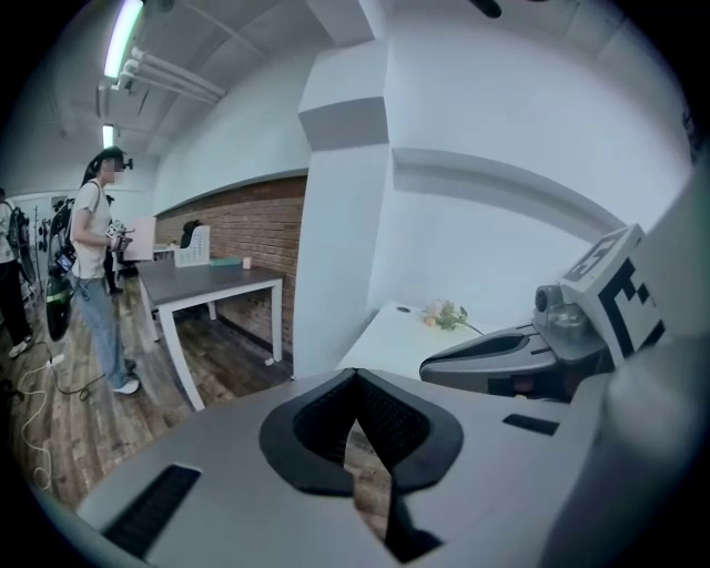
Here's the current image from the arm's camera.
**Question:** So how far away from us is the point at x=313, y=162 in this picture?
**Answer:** It's roughly 74.8 cm from the lens.

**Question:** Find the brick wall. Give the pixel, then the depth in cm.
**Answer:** x=240, y=227, 129.1 cm

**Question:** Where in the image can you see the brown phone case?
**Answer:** There isn't a brown phone case in this view.

